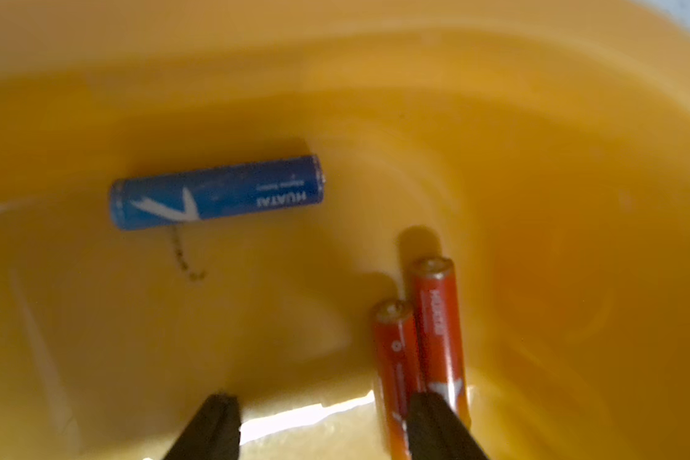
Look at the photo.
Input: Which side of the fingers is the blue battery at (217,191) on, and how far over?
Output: 0.9 in left.
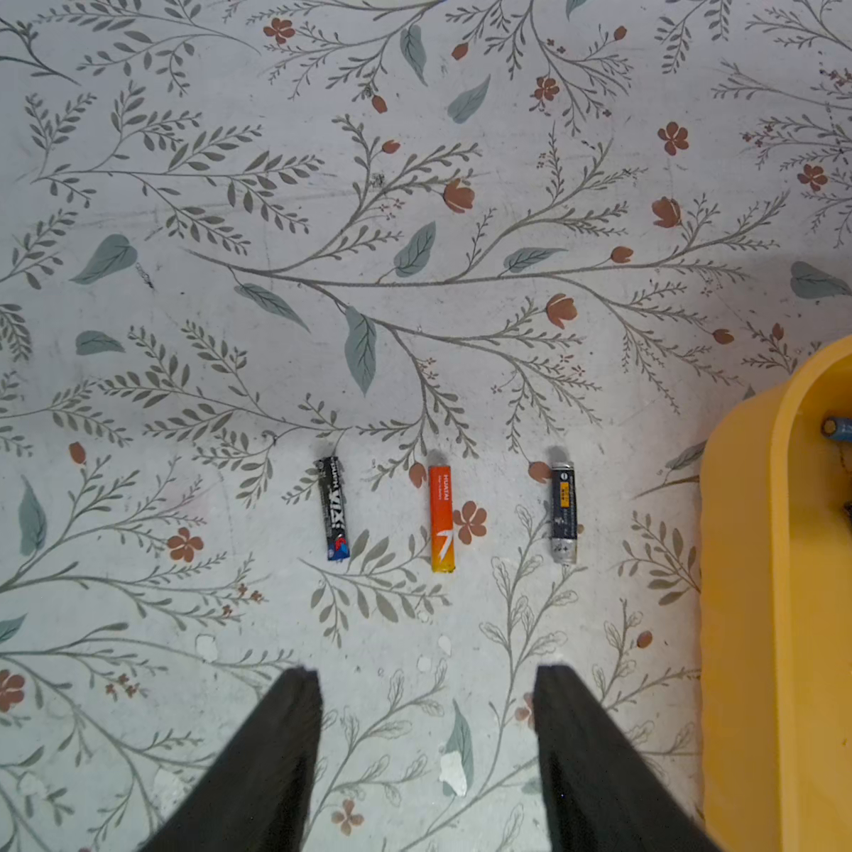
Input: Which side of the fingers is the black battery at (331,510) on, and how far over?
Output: 1.8 in left.
